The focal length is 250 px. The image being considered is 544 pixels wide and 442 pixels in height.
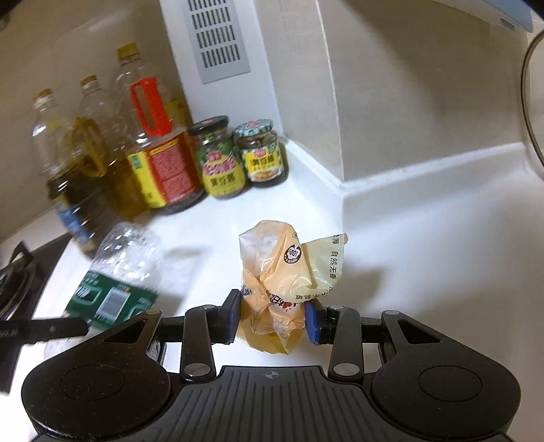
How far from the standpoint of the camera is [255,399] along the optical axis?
4.8cm

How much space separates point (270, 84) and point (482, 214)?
14.72 inches

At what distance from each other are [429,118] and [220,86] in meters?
0.310

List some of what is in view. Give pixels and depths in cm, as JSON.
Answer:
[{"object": "crumpled orange-yellow plastic wrapper", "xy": [282, 282], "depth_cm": 11.1}]

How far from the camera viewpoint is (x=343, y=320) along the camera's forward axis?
0.086 meters

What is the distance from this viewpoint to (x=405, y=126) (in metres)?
0.223

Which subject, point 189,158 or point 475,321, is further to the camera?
point 189,158

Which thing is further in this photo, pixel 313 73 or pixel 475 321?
pixel 313 73

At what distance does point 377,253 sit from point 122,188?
37.8cm

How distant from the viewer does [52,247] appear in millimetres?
432

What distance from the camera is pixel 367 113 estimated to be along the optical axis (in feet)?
0.686

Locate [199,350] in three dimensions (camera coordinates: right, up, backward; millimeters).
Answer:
(-20, -33, -67)

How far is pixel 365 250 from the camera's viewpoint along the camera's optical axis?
246mm

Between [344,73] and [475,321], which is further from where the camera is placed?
[344,73]

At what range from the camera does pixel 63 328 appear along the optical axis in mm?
133

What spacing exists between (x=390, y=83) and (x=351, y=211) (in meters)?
0.138

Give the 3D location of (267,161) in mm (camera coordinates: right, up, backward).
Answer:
(-2, 109, -372)

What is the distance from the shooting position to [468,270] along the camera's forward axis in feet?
0.625
